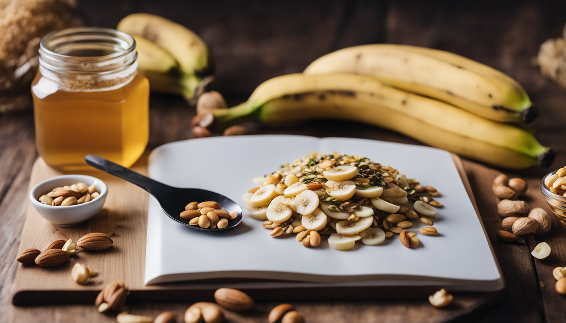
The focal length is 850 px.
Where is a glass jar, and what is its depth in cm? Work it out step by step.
Pixel: (90, 98)
Edges: (86, 27), (89, 167)
Apparent span = √((89 − 86)² + (167 − 27)²) = 140 px
Physical span ≈ 11.4 cm
Depth = focal length × physical span / apparent span = 850 × 11.4 / 140 = 69.2 cm
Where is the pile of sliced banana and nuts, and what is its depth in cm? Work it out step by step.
Pixel: (341, 202)
Edges: (243, 197), (441, 205)
Apparent span = √((441 − 243)² + (205 − 197)²) = 198 px
Physical span ≈ 14.6 cm
Depth = focal length × physical span / apparent span = 850 × 14.6 / 198 = 62.7 cm
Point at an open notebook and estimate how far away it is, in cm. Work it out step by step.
Pixel: (286, 254)
Edges: (150, 206), (484, 237)
Apparent span = √((484 − 150)² + (237 − 206)²) = 335 px
Physical span ≈ 23.8 cm
Depth = focal length × physical span / apparent span = 850 × 23.8 / 335 = 60.4 cm
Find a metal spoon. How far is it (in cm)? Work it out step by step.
Pixel: (168, 192)
Edges: (84, 159), (240, 221)
Apparent span = √((240 − 84)² + (221 − 159)²) = 168 px
Physical span ≈ 12.9 cm
Depth = focal length × physical span / apparent span = 850 × 12.9 / 168 = 65.3 cm
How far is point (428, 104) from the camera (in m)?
0.776
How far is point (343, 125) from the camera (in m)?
0.829
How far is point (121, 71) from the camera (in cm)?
69.2
